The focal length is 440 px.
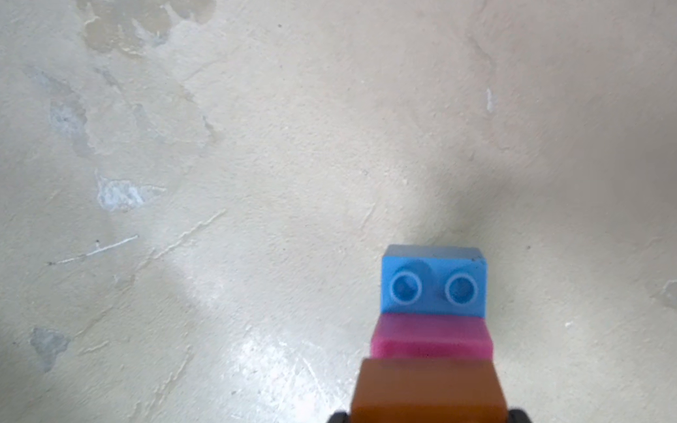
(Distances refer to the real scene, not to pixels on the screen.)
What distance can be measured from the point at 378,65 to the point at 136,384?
6.56 inches

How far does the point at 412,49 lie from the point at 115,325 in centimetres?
16.9

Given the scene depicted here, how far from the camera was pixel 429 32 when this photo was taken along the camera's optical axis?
17.9cm

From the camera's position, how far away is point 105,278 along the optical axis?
8.53 inches

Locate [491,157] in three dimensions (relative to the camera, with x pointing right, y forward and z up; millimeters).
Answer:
(66, 178, 22)

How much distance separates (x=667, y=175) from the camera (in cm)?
16.2

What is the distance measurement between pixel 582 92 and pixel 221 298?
175mm

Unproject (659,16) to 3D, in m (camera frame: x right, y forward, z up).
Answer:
(0.134, 0.159, 0.077)

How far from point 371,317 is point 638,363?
11.8 cm

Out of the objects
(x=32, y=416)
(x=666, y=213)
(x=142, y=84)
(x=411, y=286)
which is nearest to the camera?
(x=411, y=286)

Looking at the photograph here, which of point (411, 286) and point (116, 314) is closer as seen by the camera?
point (411, 286)

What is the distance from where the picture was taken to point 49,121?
0.216 metres

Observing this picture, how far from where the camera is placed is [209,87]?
0.200m

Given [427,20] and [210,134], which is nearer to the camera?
[427,20]

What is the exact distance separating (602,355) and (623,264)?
3.8cm

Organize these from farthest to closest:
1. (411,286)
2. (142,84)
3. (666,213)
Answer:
1. (142,84)
2. (666,213)
3. (411,286)

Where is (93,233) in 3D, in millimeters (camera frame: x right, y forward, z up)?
(-101, 216, -8)

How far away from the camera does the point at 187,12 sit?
20.0cm

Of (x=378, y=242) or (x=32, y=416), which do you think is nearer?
(x=378, y=242)

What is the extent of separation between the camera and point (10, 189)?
222 mm

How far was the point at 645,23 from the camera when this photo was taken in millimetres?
160

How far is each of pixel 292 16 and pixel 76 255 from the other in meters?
0.133

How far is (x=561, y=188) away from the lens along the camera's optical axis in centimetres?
17.2
